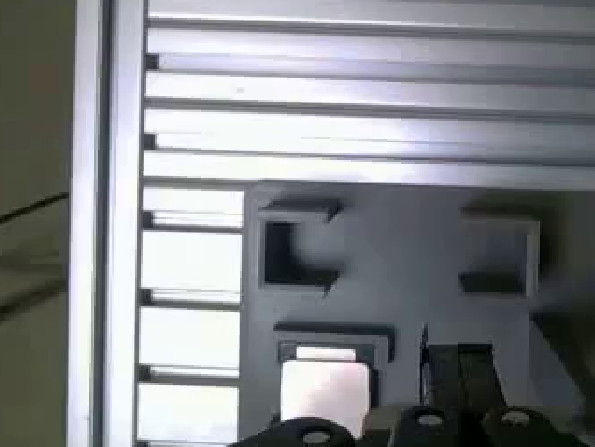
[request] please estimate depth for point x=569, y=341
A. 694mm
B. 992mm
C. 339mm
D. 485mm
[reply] C.
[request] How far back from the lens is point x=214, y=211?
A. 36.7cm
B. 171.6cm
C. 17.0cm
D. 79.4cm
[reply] A.
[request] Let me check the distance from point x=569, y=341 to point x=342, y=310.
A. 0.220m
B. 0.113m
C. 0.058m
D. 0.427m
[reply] B.
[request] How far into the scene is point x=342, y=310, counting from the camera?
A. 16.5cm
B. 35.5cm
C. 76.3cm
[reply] B.
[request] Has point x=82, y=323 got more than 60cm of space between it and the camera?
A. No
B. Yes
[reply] A.
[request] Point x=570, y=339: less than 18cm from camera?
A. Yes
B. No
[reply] B.
